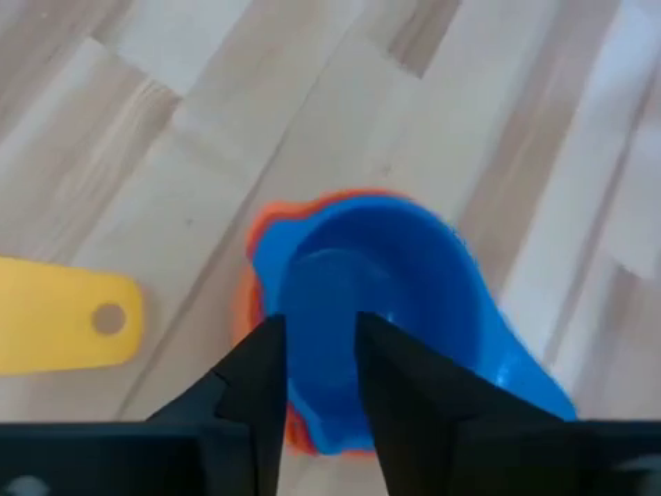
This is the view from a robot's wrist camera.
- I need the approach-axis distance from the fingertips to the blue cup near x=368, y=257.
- About 0.067 m
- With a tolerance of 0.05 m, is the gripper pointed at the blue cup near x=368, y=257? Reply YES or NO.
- YES
